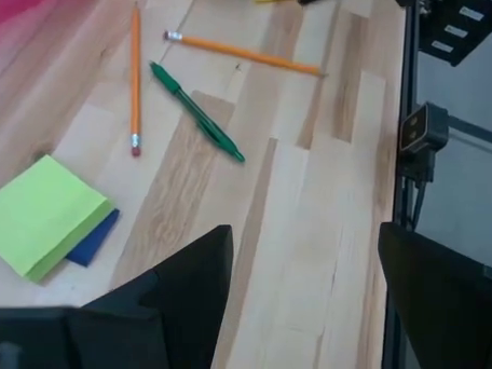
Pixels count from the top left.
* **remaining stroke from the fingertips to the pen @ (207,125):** 246 mm
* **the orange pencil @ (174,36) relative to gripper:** left 121 mm; up 73 mm; forward 324 mm
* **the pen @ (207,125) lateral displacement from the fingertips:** left 75 mm
